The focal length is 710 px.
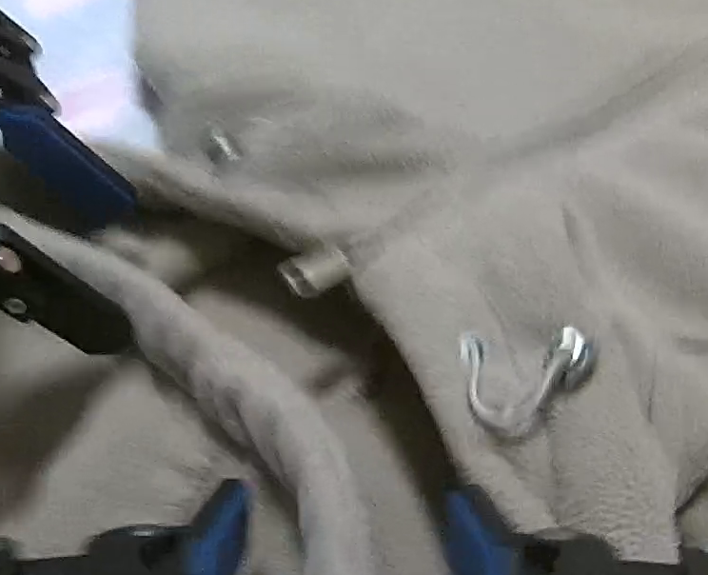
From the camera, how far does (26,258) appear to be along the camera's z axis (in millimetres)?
173

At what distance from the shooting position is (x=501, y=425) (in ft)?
0.53

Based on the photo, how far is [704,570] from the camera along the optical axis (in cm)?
7.6

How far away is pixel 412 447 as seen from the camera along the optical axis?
179mm

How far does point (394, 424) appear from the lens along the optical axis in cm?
18.3

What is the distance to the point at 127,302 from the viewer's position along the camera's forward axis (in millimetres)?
191

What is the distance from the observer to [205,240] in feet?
0.80

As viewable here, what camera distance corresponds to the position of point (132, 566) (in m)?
0.08
